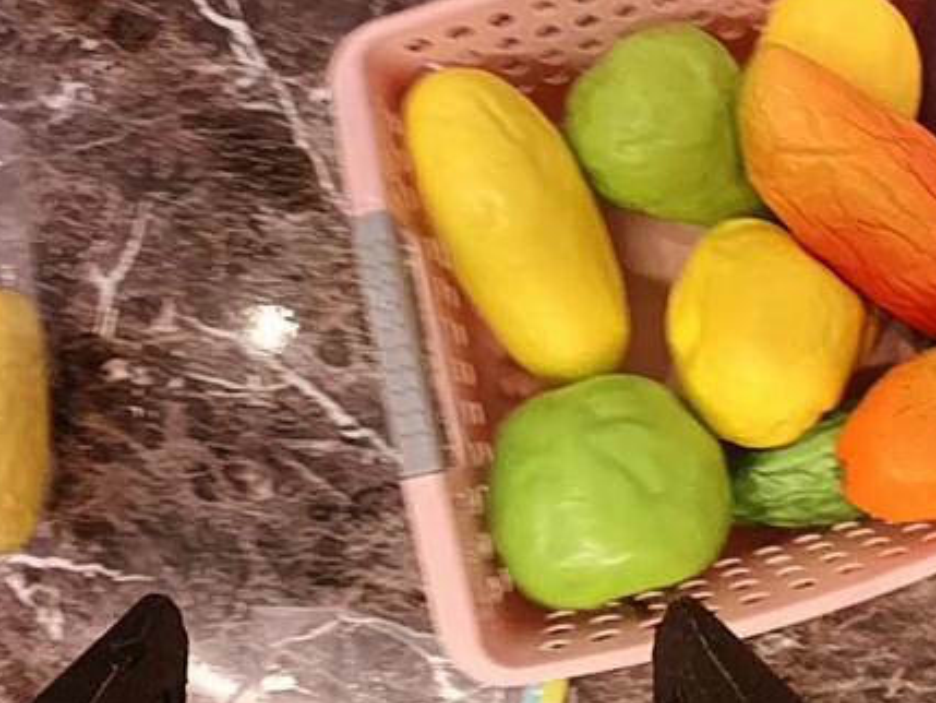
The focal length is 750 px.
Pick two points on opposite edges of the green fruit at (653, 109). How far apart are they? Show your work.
Real span: about 6.3 cm
Edges: (641, 32), (671, 219)
Span in the image = sqrt((671 - 641)^2 + (219 - 32)^2) = 189 px
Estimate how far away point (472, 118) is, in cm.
23.2
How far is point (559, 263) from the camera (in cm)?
23.1
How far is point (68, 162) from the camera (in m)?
0.368
